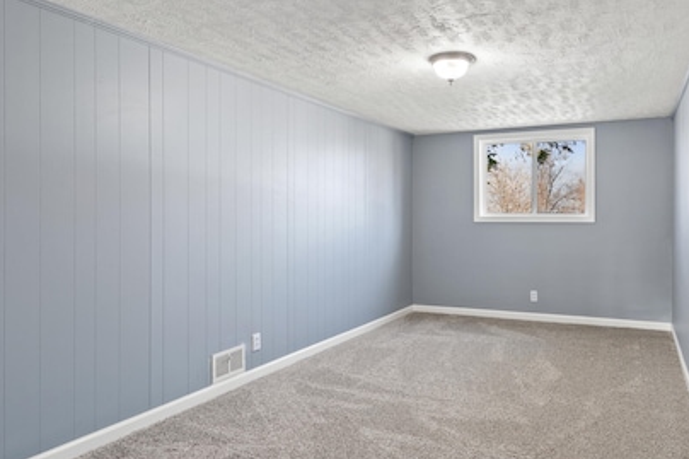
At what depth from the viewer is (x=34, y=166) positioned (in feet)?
9.10

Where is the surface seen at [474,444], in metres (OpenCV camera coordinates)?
(0.74, 1.20, 2.76)

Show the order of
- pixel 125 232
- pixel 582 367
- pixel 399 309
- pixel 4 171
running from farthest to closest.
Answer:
1. pixel 399 309
2. pixel 582 367
3. pixel 125 232
4. pixel 4 171

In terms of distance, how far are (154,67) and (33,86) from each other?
76 cm

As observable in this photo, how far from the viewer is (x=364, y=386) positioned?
3821 millimetres

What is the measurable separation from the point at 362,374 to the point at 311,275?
1084 millimetres

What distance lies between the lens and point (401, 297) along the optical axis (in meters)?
6.33

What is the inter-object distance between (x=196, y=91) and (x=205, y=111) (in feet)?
0.48

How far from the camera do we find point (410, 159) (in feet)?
21.5

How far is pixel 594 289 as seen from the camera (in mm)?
5427

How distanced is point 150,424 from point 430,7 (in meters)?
2.94

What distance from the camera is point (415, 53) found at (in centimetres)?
329

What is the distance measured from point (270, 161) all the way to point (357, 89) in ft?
3.11

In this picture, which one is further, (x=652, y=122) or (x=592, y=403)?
(x=652, y=122)

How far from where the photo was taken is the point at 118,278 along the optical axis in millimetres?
3169

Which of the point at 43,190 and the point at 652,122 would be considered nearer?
the point at 43,190

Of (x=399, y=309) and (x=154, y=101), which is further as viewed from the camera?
(x=399, y=309)

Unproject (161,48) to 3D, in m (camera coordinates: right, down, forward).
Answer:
(-1.13, -1.15, 3.38)

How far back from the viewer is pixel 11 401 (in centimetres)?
267

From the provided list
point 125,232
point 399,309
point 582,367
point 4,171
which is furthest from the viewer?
point 399,309

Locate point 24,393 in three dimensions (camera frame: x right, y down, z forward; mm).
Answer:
(-1522, 794, 2723)

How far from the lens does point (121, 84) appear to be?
319 cm

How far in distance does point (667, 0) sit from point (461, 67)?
127 centimetres
